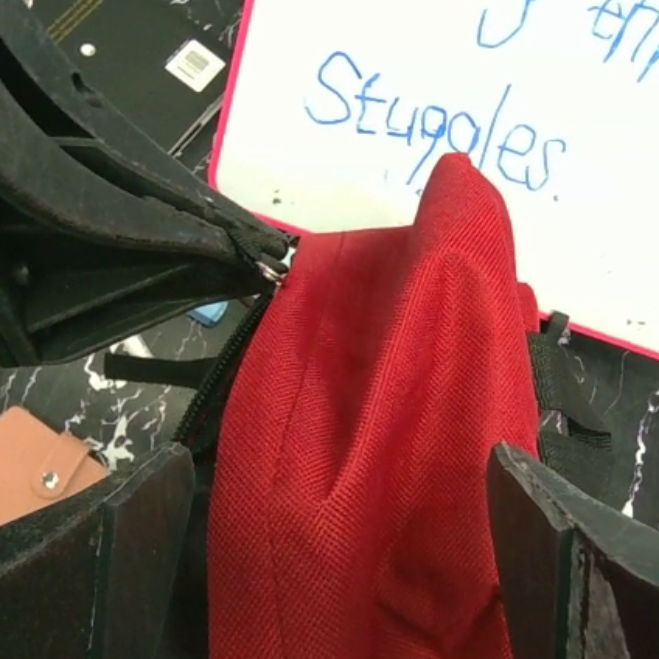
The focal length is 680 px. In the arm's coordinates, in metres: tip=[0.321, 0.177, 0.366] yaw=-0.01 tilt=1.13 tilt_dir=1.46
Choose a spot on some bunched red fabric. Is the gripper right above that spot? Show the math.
Bunched red fabric: at (380, 465)
Going straight down, the gripper lands at: (335, 458)
Error right in the picture ~ 0.008 m
Error up in the picture ~ -0.002 m
Picture right, in the arm's axes = (cos(yaw), sin(yaw)) = (cos(-0.01), sin(-0.01)) = (1.000, -0.010)
Picture up, in the arm's axes = (-sin(yaw), cos(yaw)) = (0.010, 1.000)
Move = error right * picture right + error up * picture up = 0.008 * (1.000, -0.010) + (-0.002) * (0.010, 1.000) = (0.008, -0.002) m
Goal = tip + move = (0.321, 0.177) + (0.008, -0.002) = (0.329, 0.175) m
Distance to move = sqrt(0.008**2 + (-0.002)**2) = 0.008 m
Lined up (within 0.02 m)? 0.008 < 0.02, so yes
